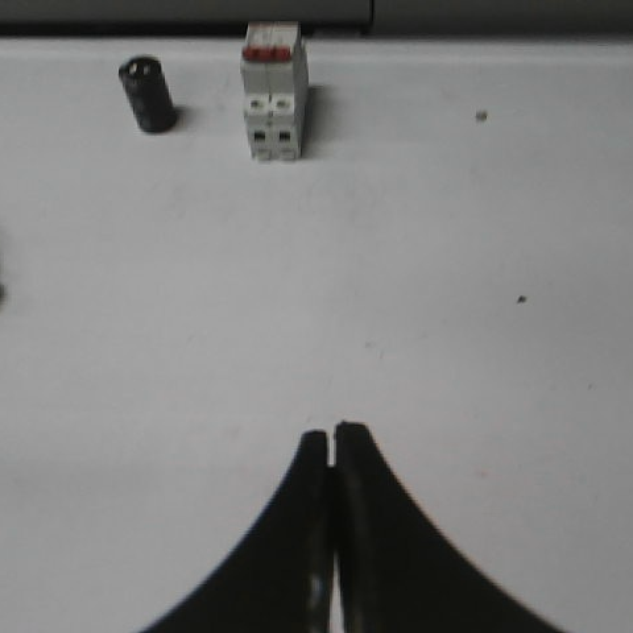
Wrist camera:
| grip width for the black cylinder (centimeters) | 2.7 |
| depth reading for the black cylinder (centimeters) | 45.7 |
